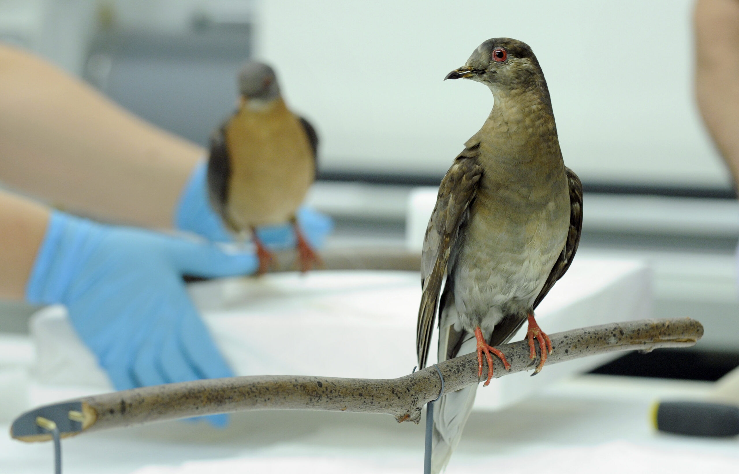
- is the camera less than 1300mm away from pixel column 525, row 275
- Yes
- Quick one: the blue latex glove @ column 134, row 298 or the metal support rod @ column 431, row 426, which is farther out from the camera?
- I'd go with the blue latex glove.
- From this vantage point, how far off is the white foam block @ column 351, row 325 (millimeters)?
- Around 1092mm.
- Compute the depth of pixel column 71, row 265 in camera coordinates. Report lengths in millimeters.
- Around 1219mm.
- I want to know how far pixel column 221, row 388 is from the camera. Report lengths in millimeters.
- I'd estimate 623mm.
- please estimate depth for pixel column 384, row 389
Report lengths in millimeters.
- 691mm, roughly.
- Can you estimate how far the metal support rod @ column 431, row 426 is from the blue latex glove @ column 134, row 298 (millimeters)?
- Just about 527mm.
